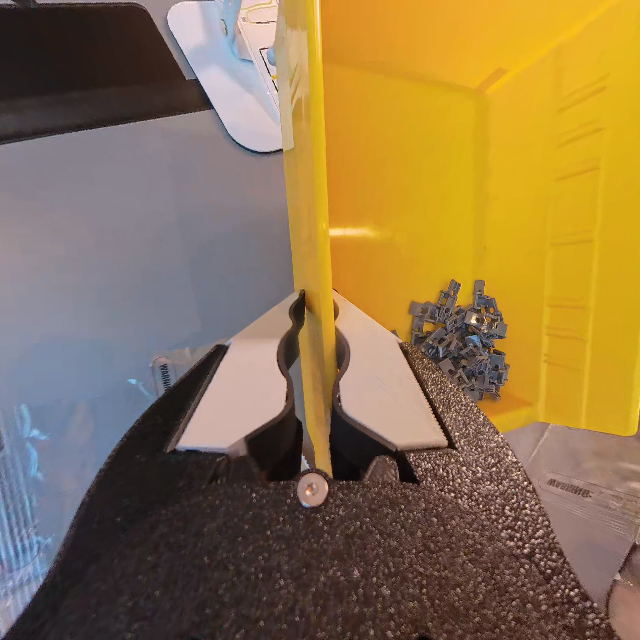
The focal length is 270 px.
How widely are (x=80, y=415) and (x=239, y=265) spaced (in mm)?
146

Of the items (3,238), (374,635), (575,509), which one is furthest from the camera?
(575,509)

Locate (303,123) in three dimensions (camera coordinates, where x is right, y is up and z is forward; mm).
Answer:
(-7, 83, 113)

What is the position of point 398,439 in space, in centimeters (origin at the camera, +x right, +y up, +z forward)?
(1.9, -2.9, 6.5)

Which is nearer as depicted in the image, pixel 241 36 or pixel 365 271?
pixel 365 271

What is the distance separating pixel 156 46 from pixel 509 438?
493 mm

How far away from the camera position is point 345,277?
0.207 metres

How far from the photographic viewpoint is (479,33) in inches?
7.07

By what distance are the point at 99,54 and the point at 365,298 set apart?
11.82 inches

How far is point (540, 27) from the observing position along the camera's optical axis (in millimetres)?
175

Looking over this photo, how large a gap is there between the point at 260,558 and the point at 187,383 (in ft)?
0.167

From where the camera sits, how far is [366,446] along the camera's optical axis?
0.224 ft

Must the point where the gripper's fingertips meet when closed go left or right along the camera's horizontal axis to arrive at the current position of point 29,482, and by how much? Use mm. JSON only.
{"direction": "left", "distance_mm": 170}

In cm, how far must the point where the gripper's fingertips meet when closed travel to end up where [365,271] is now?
7.3

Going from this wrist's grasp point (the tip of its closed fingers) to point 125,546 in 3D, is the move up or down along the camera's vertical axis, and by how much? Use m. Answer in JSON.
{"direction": "down", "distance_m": 0.052}

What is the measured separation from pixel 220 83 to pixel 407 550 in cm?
34.5

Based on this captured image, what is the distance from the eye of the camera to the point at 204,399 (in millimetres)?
75

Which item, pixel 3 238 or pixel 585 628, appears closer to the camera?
pixel 585 628

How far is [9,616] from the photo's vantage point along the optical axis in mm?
144

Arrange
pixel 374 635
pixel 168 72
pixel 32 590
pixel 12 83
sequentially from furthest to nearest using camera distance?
1. pixel 168 72
2. pixel 12 83
3. pixel 32 590
4. pixel 374 635

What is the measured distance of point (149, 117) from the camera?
226 millimetres

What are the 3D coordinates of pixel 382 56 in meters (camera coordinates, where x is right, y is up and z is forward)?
(0.042, 0.179, 0.182)

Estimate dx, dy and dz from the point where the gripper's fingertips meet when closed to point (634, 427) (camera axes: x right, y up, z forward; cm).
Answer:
(20.9, -8.6, 2.6)

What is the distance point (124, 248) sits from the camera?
0.199m

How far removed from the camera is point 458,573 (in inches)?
1.66

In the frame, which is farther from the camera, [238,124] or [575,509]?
[575,509]

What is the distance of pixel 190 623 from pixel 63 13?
1.306ft
